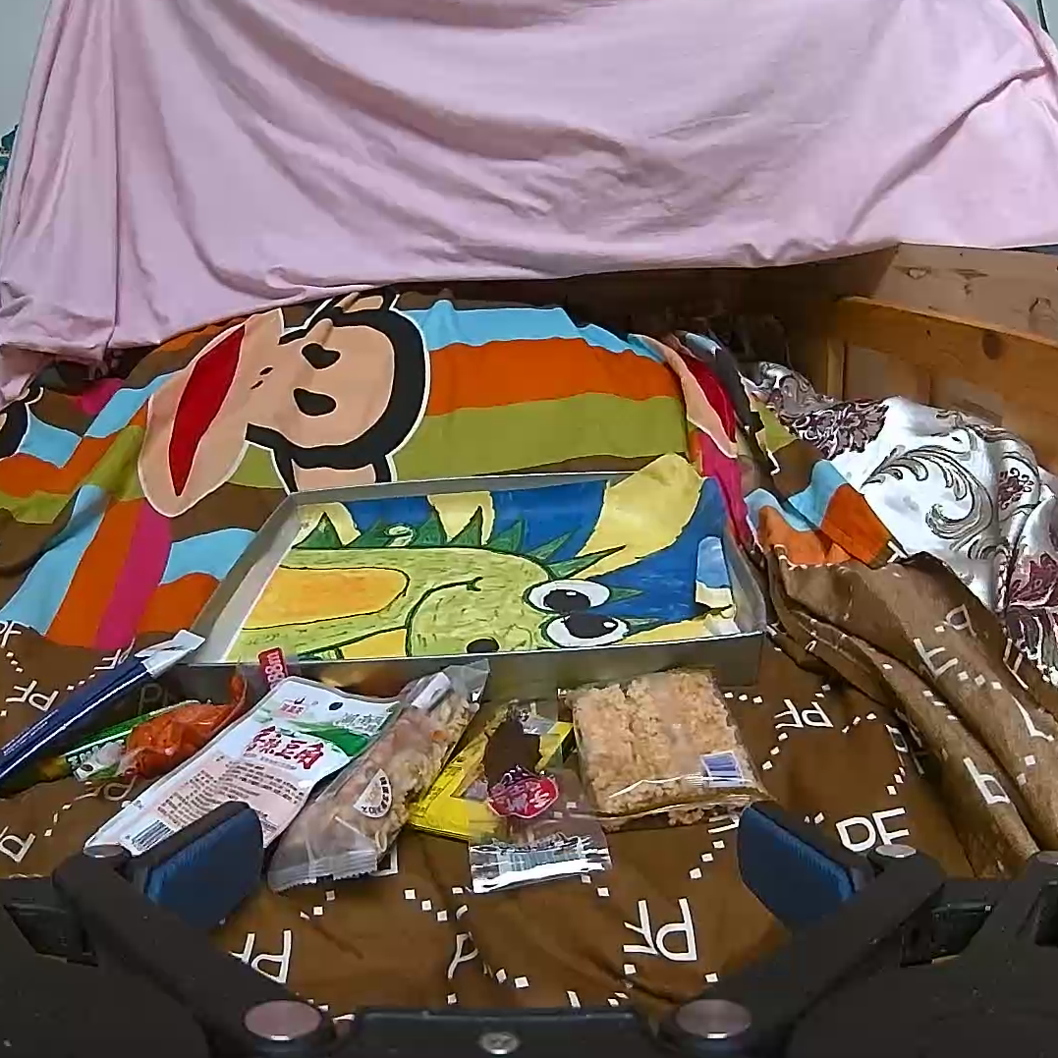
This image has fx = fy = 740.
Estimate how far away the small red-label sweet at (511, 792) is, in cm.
32.2
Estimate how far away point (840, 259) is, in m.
0.714
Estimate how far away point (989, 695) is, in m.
0.264
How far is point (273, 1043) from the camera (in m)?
0.051
